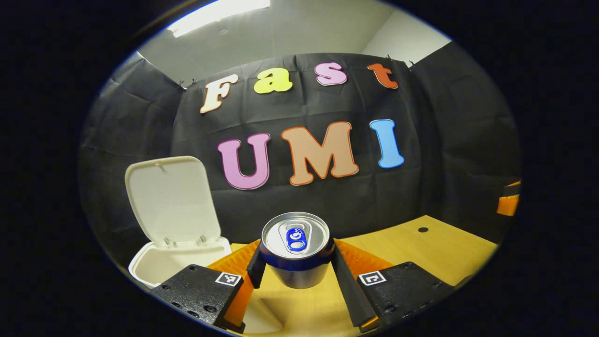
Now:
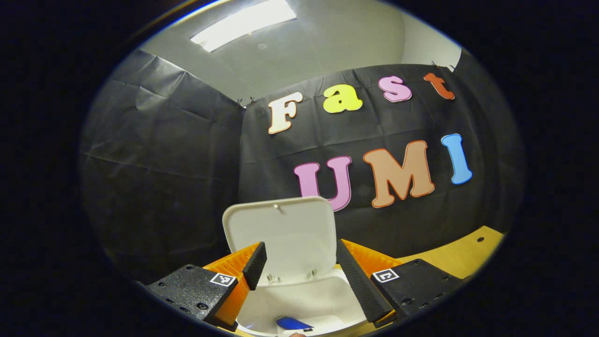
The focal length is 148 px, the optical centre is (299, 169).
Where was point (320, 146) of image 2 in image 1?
[243, 123]
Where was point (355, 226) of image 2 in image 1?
[274, 204]
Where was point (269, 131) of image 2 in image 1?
[201, 110]
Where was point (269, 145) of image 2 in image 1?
[199, 124]
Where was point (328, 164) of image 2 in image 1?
[248, 140]
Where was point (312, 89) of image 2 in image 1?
[249, 72]
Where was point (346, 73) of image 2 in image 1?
[287, 58]
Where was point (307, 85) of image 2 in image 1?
[245, 68]
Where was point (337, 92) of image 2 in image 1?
[270, 75]
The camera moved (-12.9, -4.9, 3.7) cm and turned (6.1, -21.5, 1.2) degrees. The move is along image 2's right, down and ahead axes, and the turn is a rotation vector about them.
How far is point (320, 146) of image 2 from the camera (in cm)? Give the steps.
Match in image 1: (243, 123)
Lens distortion: too large to triangulate
Estimated depth ≈ 77.8 cm
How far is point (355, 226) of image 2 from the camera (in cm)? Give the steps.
Match in image 1: (274, 204)
Lens distortion: too large to triangulate
Estimated depth ≈ 65.1 cm
